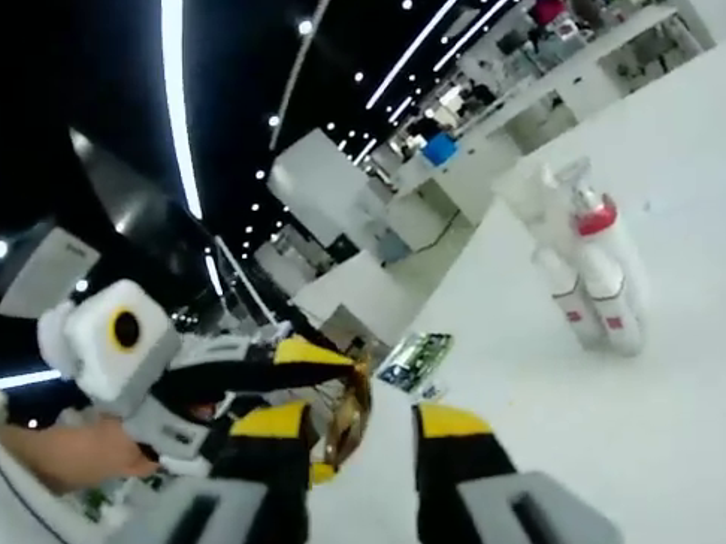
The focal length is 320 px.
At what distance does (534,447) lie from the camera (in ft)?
0.71

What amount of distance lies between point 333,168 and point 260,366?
4837mm

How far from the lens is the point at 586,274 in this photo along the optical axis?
0.647 feet

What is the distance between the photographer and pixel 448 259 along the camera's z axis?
302.2cm

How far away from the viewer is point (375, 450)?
393 millimetres

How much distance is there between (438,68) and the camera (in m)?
4.76

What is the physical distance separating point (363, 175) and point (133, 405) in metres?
4.92

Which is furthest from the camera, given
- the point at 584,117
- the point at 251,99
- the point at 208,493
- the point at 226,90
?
the point at 251,99

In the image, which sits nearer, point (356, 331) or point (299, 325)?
point (299, 325)

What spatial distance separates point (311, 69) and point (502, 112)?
2.44 meters

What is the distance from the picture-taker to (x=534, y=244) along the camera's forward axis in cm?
49.2

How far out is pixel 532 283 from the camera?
16.42 inches

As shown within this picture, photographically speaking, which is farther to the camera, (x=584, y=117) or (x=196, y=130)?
(x=196, y=130)

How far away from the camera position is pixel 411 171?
338.4 centimetres

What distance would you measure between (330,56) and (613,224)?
168.99 inches

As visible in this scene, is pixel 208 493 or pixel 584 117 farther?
pixel 584 117

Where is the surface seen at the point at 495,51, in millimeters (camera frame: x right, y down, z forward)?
(2305, -3815, 4077)

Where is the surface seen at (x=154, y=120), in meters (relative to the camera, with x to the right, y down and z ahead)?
(-1.839, -1.329, 2.066)

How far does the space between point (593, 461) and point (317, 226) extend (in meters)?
4.87

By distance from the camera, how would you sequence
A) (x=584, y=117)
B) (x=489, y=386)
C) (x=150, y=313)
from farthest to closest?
(x=584, y=117) > (x=489, y=386) > (x=150, y=313)

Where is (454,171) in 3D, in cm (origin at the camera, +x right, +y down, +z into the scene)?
(84.8, -92.8, 269.6)

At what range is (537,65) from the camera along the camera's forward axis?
370.8 centimetres

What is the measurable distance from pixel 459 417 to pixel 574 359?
0.24 m
